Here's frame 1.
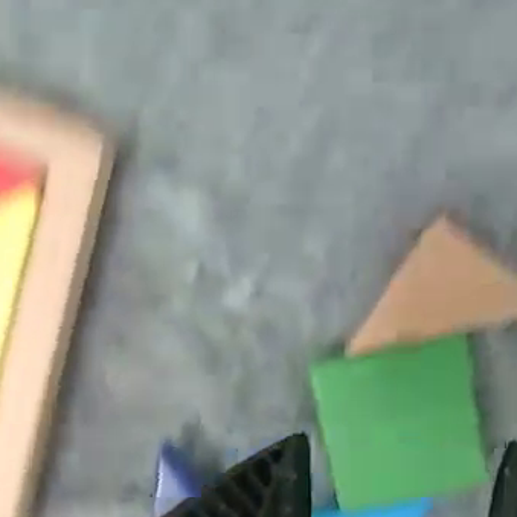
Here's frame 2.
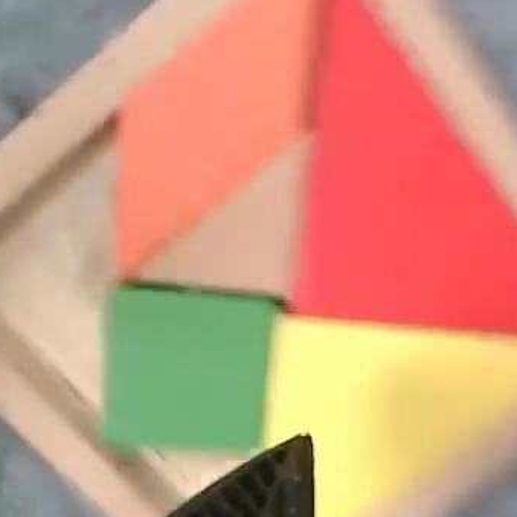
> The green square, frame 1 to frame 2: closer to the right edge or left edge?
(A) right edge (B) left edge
(B)
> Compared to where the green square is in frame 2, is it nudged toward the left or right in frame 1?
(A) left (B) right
(B)
